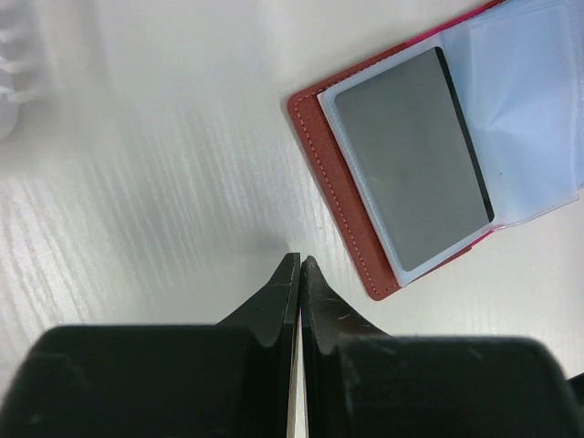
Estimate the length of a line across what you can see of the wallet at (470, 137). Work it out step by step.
Physical size ≈ 10.1 cm
Opposite edges: (422, 34), (511, 225)
Size in the image = √((511 - 422)² + (225 - 34)²) = 211 px
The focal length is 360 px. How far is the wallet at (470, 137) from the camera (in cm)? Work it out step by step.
Depth = focal length × physical size / size in the image = 360 × 10.1 / 211 = 17.2 cm
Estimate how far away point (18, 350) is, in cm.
13.7
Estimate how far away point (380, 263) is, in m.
0.170
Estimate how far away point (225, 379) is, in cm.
3.2
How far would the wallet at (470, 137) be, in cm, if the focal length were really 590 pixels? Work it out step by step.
Depth = focal length × physical size / size in the image = 590 × 10.1 / 211 = 28.2 cm
